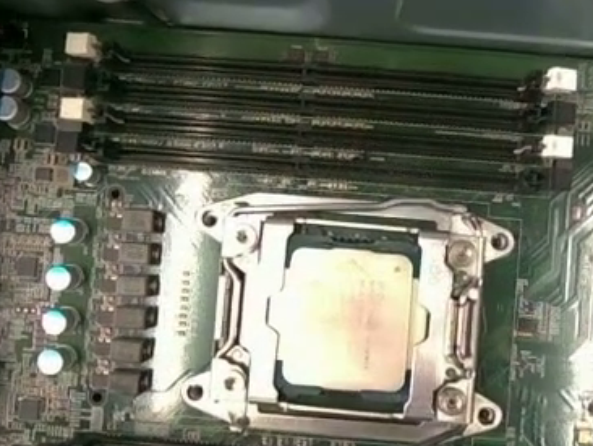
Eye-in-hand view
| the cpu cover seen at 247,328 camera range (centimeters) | 20.3 |
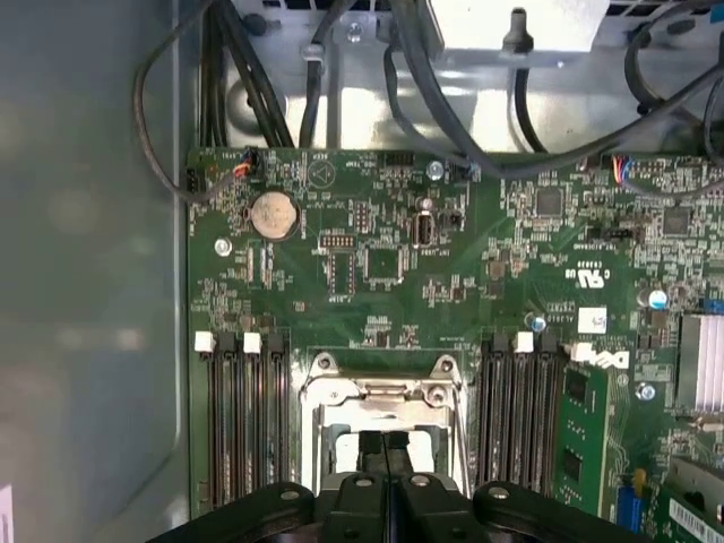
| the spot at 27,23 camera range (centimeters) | 10.7 |
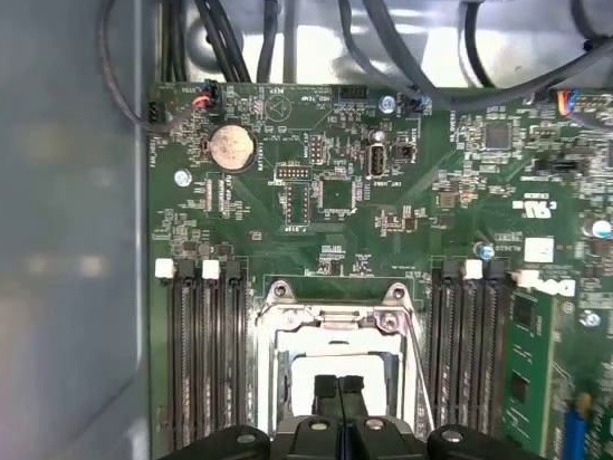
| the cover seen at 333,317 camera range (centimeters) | 20.6 |
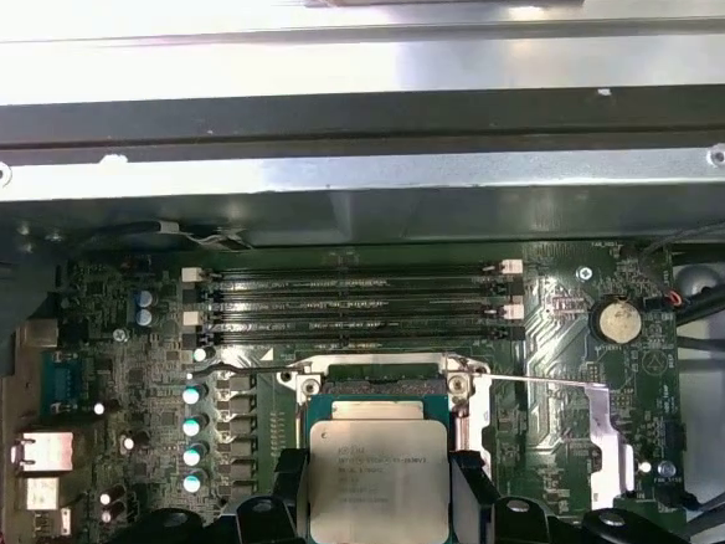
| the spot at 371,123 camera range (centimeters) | 9.4 |
